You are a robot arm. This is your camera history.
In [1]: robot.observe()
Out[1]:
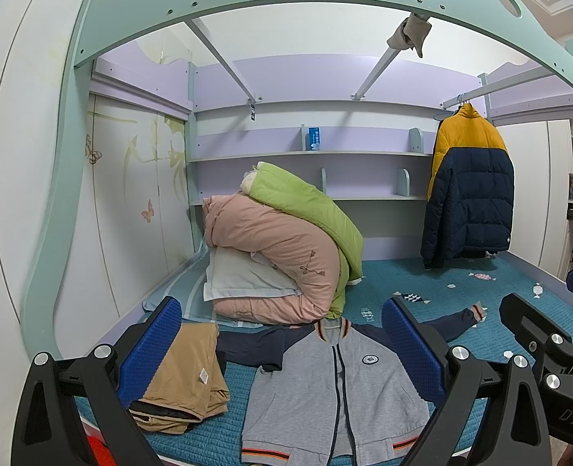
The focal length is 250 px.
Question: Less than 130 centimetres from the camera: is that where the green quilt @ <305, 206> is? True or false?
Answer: True.

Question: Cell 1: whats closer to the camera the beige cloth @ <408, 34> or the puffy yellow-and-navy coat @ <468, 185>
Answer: The beige cloth is the nearer one.

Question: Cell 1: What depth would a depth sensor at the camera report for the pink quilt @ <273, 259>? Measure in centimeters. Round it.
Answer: The camera is 92 centimetres from the pink quilt @ <273, 259>.

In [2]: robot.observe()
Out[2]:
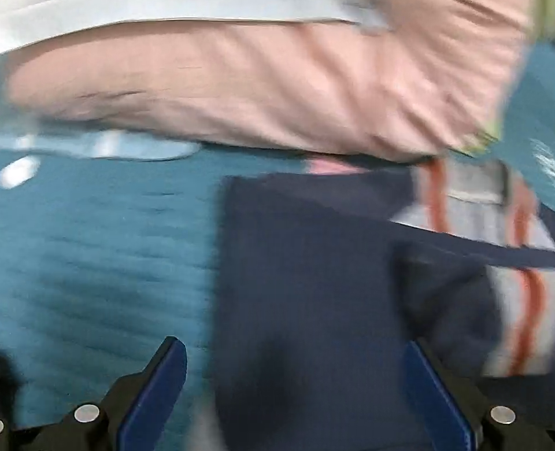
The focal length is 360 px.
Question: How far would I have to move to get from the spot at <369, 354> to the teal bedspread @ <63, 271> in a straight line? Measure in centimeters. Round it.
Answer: About 23 centimetres apart.

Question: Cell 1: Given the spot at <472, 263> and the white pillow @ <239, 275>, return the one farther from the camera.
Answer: The farther one is the spot at <472, 263>.

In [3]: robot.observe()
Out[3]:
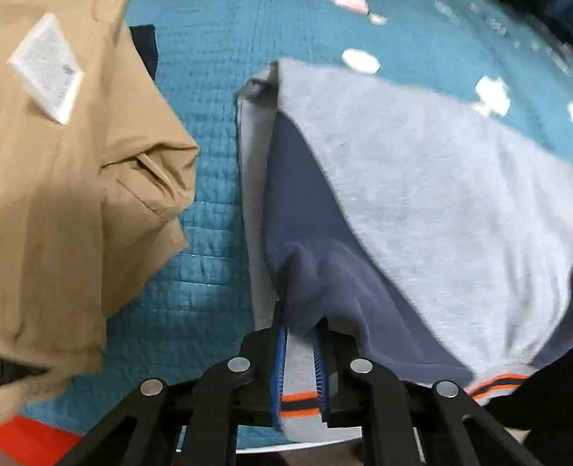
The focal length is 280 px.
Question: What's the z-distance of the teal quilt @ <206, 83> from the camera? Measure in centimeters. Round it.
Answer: Approximately 21 centimetres.

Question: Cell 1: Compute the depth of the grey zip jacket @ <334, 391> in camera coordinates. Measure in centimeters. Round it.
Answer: The depth is 57 centimetres.

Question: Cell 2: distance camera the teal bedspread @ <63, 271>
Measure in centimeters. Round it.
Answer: Looks like 23 centimetres.

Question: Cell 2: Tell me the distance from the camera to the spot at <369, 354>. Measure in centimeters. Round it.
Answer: About 21 centimetres.

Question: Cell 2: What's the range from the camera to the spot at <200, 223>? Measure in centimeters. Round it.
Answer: Approximately 26 centimetres.

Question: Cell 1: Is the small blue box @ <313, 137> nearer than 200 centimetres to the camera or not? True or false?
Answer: True.

